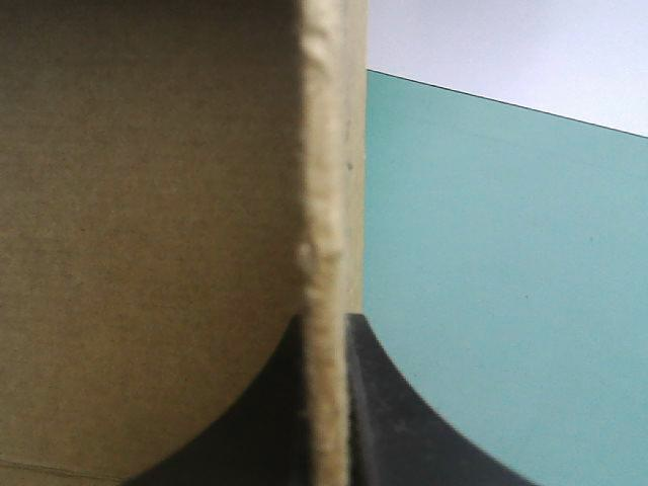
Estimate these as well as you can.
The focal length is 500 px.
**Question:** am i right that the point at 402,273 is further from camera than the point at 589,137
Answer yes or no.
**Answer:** no

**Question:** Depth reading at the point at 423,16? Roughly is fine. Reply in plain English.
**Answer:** From the viewpoint of this photo, the point at 423,16 is 25 in away.

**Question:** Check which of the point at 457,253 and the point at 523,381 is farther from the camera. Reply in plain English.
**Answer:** Of the point at 457,253 and the point at 523,381, the one with the larger depth is the point at 457,253.

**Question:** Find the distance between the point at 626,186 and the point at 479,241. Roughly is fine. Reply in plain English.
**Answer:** The Euclidean distance from the point at 626,186 to the point at 479,241 measures 6 in.

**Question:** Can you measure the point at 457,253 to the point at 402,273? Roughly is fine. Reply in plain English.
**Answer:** A string stretched from the point at 457,253 to the point at 402,273 would measure 2 in.

